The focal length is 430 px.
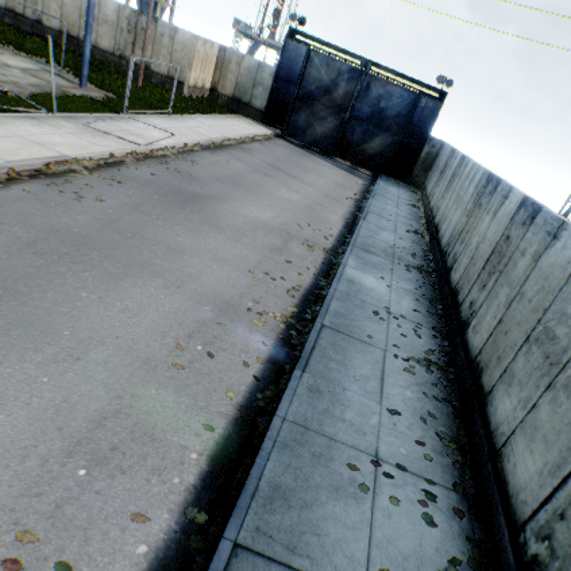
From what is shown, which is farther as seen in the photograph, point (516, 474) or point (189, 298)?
point (189, 298)

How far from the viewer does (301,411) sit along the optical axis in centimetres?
597

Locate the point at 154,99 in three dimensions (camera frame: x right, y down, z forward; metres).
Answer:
(-6.64, -9.57, 23.57)

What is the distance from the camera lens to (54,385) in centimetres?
538

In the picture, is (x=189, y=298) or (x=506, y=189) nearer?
(x=189, y=298)

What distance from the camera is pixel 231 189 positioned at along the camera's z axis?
1510 centimetres

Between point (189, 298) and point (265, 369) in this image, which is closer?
point (265, 369)

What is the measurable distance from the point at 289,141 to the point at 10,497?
93.3 feet

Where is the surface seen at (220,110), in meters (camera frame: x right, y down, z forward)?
(-4.10, -11.44, 29.49)

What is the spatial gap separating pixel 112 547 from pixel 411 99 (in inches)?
1184

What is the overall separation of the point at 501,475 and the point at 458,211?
1103 cm

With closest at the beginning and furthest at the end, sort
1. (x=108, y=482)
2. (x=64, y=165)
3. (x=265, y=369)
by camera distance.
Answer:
1. (x=108, y=482)
2. (x=265, y=369)
3. (x=64, y=165)

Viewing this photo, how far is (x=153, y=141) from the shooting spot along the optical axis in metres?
16.4

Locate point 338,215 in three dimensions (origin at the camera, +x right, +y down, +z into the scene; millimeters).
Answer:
(2125, -2711, 16939)

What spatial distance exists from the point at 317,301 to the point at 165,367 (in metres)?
4.28

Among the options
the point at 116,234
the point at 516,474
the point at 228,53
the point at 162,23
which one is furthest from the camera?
the point at 228,53

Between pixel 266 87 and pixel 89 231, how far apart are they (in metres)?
24.7

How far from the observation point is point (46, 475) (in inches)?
171

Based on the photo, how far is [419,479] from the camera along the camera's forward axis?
5463 millimetres

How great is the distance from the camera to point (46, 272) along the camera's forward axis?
7.41 metres

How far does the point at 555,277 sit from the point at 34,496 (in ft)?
22.6

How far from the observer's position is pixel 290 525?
436 centimetres

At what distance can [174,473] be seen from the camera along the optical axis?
15.6 ft
